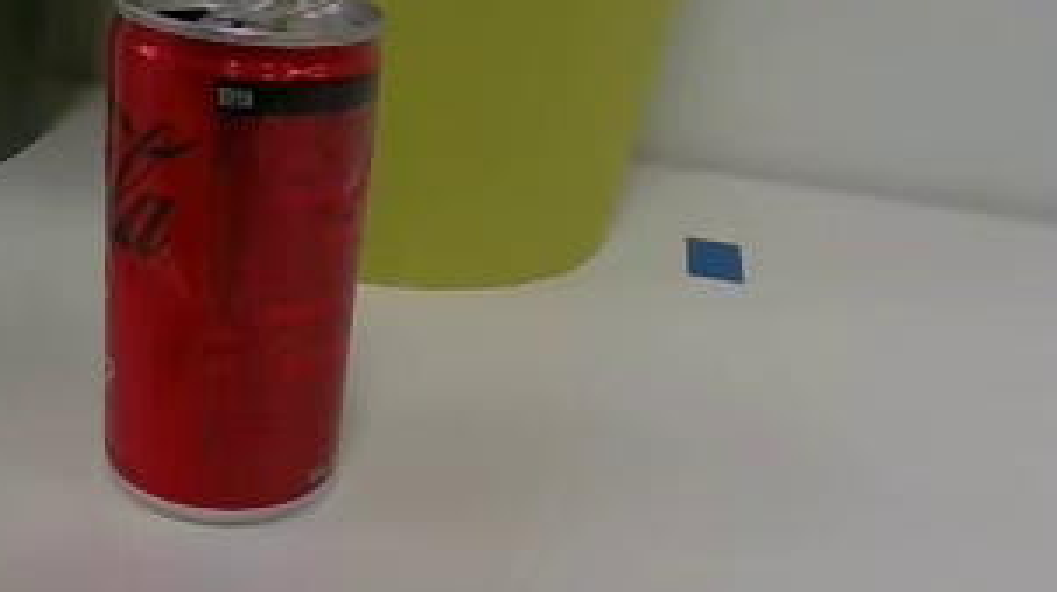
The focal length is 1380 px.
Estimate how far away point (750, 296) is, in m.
0.445
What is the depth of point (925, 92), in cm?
53.6
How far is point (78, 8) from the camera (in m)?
0.551
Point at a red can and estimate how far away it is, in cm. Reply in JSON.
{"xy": [239, 250], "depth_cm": 26.1}
